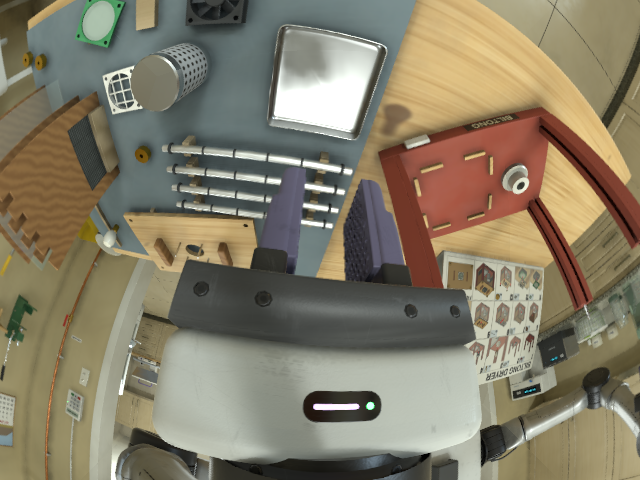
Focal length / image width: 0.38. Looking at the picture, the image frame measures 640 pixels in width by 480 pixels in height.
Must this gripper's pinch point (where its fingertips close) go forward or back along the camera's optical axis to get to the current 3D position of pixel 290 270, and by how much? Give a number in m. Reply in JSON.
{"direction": "back", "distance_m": 0.042}

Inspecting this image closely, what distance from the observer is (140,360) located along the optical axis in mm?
3071

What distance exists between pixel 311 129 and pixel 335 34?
0.106 m

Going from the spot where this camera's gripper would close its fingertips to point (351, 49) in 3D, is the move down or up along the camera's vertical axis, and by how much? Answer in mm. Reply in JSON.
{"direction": "up", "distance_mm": 161}

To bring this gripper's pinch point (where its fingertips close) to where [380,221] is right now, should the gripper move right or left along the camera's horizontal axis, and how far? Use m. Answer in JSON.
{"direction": "right", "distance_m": 0.021}

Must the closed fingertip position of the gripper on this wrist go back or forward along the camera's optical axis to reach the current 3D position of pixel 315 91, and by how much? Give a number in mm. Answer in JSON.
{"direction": "forward", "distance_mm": 88}

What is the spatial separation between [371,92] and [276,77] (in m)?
0.097

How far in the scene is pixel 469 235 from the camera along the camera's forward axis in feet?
1.319

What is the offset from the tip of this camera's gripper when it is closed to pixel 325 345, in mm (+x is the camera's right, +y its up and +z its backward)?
(-2, -49, 70)

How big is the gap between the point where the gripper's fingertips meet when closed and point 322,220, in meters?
0.244

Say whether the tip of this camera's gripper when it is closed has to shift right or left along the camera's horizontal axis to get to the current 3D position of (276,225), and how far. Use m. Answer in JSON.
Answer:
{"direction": "left", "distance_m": 0.019}

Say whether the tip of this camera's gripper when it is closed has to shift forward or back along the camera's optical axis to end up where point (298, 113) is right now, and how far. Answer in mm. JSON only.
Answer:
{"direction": "forward", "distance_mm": 109}

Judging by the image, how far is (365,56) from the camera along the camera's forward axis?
0.185 metres

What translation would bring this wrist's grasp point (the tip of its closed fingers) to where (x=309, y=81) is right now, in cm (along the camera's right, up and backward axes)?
(-1.4, 13.9, -7.9)

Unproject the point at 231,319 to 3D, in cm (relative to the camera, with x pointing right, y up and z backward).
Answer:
(-2.3, -2.0, -5.7)

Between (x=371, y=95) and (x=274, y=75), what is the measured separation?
0.321 feet

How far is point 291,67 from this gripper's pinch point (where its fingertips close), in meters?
0.167

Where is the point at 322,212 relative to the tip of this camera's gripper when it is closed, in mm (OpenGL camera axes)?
(0, 20, -230)

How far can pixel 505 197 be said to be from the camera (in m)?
0.291

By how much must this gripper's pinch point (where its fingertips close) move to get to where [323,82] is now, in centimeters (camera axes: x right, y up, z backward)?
(0.0, 13.8, -8.0)
